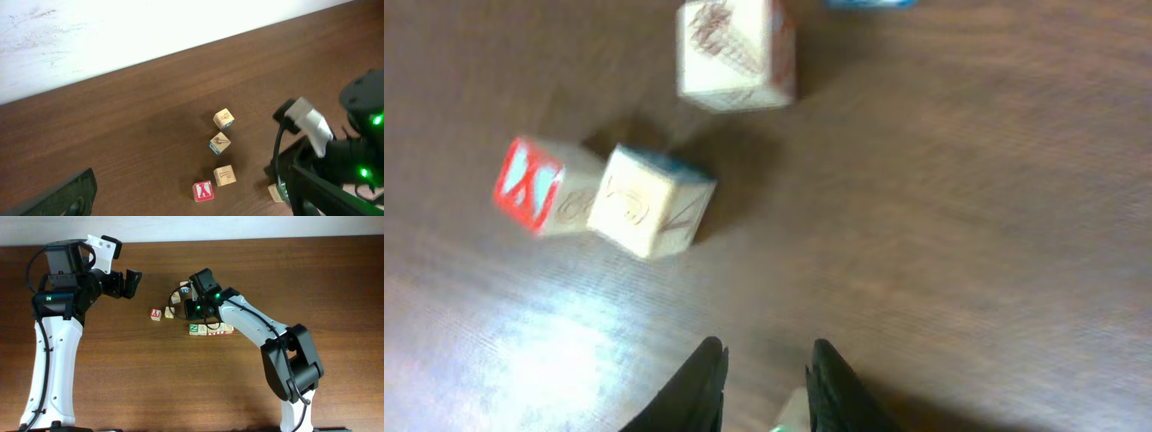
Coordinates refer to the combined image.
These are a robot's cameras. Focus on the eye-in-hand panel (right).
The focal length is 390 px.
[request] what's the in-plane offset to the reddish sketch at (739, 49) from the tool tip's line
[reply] 0.008 m left and 0.068 m up
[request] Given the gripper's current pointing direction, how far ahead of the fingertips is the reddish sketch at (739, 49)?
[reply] About 0.060 m
